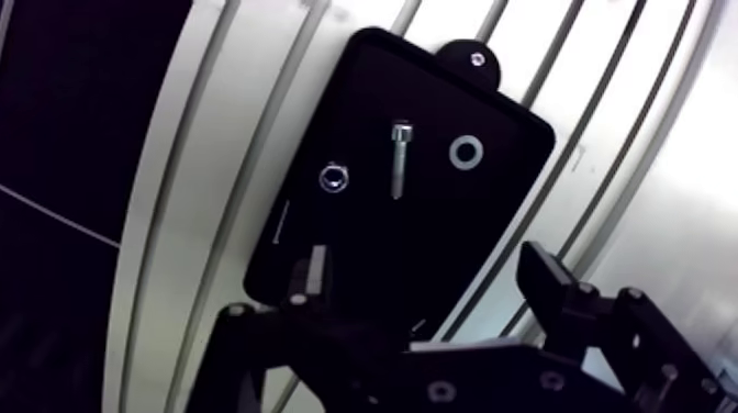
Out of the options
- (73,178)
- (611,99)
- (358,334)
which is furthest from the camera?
(73,178)

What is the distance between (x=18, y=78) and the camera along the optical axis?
1.041 m

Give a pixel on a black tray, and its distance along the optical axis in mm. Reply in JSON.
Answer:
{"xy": [461, 220], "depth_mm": 285}

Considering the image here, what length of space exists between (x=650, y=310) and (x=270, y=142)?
0.229 meters

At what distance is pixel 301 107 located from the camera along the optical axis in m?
0.257

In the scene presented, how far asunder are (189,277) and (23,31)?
132.1 centimetres

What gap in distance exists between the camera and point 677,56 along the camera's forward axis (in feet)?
0.819

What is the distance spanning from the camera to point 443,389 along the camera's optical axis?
0.273 ft

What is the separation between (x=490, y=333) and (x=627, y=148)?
19.5cm

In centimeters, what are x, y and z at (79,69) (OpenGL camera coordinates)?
(-83.0, 42.9, -103.2)

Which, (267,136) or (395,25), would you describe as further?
(267,136)

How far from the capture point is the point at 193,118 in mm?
258

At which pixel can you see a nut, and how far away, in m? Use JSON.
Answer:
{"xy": [333, 177], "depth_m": 0.266}

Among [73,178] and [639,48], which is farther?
[73,178]

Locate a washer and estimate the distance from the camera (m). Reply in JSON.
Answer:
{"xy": [466, 152], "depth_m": 0.267}

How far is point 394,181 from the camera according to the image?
0.874 ft

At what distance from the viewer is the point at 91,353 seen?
1.263 metres

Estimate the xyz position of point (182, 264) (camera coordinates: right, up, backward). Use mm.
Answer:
(-128, -40, -297)

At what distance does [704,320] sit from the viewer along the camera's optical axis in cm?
35.5
